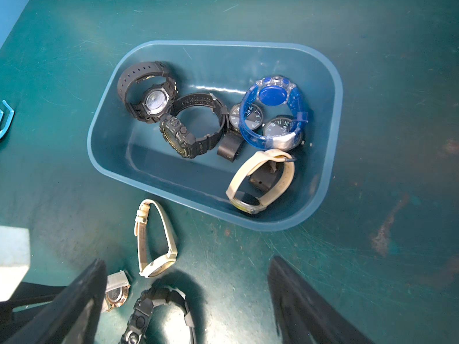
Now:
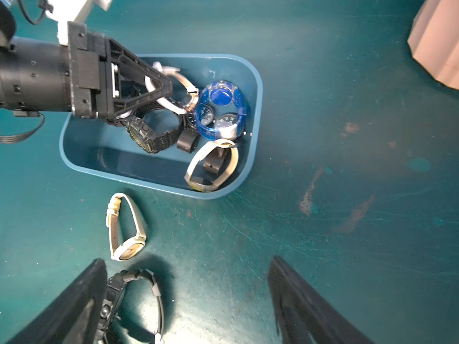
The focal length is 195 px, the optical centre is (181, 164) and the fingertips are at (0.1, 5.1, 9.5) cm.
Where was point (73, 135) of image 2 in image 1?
[101, 132]
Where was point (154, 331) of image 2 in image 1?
out of view
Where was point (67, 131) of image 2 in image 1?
[95, 128]
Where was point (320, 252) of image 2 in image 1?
[399, 306]
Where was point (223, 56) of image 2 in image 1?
[283, 45]
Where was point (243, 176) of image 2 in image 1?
[304, 201]
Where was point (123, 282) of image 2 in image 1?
[152, 305]
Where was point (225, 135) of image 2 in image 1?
[278, 145]
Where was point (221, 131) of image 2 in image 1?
[275, 140]
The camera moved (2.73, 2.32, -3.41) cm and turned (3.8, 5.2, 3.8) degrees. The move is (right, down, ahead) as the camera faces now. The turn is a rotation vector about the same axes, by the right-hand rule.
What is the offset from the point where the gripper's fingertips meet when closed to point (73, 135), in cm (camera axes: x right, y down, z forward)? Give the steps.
In image 1: (101, 132)
Lens distortion: small
With the camera's turn undone = (101, 132) rotated by (-3.8, -5.2, -3.8) degrees = (79, 150)
Shift in y = 150 − 135 = 15 px
Pixels from centre = 150 − 164 = -14 px
Depth = (focal length × move down − pixels from centre × move ahead) ÷ shift = (195 × 2.32 − (-14) × (-3.41)) ÷ 15 = (452.4 − 47.74) ÷ 15 = 404.66 ÷ 15 = 27.0 cm
Right of the camera ≈ -15.0 cm
Down from the camera ≈ -3.7 cm
Offset = (right, down, depth) − fingertips = (-15.0, -3.7, 27.0) − (0.1, 5.1, 9.5) = (-15.1, -8.8, 17.5) cm
Between the fingers? no
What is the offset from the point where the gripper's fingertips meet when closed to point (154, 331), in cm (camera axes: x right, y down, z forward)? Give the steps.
In image 1: out of view, so can't triangulate
Estimated depth ≈ 22.0 cm
Right of the camera ≈ -3.1 cm
Down from the camera ≈ 17.7 cm
Offset = (right, down, depth) − fingertips = (-3.1, 17.7, 22.0) − (0.1, 5.1, 9.5) = (-3.2, 12.6, 12.5) cm
Between the fingers? no
